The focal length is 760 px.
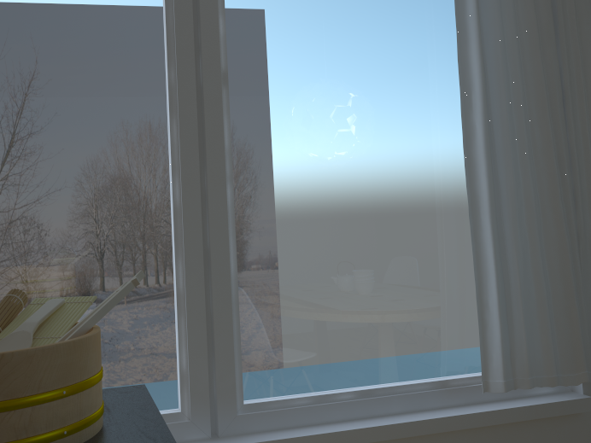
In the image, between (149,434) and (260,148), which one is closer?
(149,434)

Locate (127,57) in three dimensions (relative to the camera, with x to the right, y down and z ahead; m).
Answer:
(-0.57, -0.55, 2.50)

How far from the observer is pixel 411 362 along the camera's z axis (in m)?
2.78

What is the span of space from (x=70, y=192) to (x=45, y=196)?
0.08 meters

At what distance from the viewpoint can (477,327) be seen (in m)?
2.87

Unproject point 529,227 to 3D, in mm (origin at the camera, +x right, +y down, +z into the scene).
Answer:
(831, 19, 2718)

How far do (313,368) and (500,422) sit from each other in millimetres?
680

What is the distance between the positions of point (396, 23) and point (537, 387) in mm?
1452

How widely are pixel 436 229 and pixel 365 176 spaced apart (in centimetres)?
34

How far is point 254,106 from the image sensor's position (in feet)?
8.63

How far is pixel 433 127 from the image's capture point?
9.29 ft

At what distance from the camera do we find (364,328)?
273cm

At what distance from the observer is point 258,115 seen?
263 centimetres

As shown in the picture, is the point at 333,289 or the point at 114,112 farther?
the point at 333,289

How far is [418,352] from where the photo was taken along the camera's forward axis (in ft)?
9.16

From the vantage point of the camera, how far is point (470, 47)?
108 inches

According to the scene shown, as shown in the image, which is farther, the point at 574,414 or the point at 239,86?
the point at 574,414

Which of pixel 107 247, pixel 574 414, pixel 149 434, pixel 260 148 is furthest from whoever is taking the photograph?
pixel 574 414

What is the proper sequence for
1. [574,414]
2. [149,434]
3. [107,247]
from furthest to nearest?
[574,414] > [107,247] > [149,434]

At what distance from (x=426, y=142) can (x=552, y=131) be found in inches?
18.0

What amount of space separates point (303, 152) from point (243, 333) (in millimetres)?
659

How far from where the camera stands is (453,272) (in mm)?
2842

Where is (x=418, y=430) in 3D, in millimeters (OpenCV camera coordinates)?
(410, 697, 2631)
